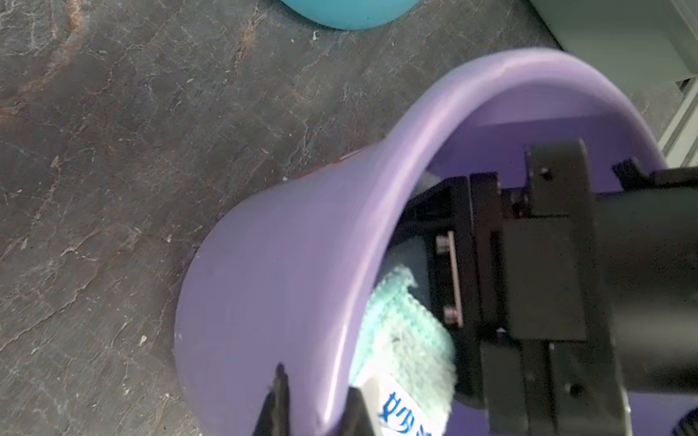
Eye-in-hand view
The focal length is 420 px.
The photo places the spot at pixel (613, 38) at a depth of 40.4 centimetres.
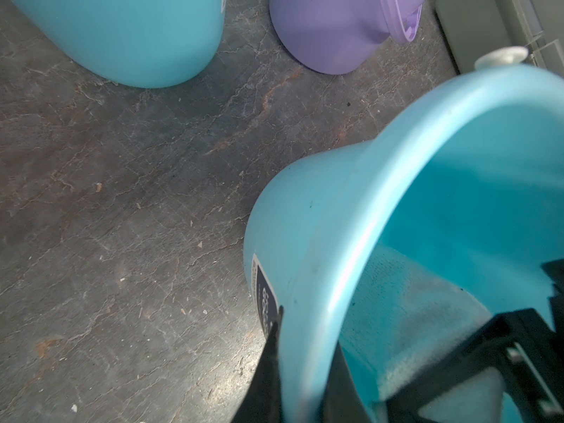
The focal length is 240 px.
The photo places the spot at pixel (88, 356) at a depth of 24.0 centimetres.
